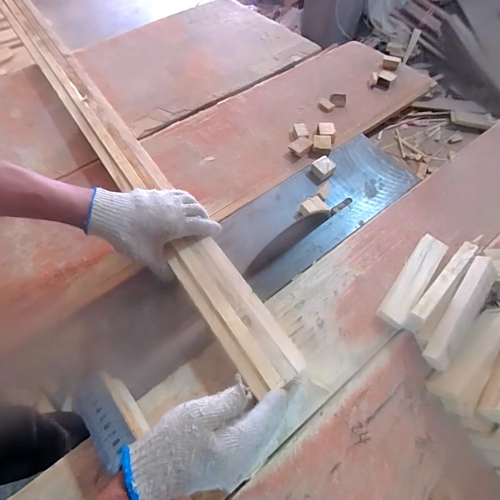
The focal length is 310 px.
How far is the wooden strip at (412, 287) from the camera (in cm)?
44.8
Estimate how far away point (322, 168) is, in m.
0.546
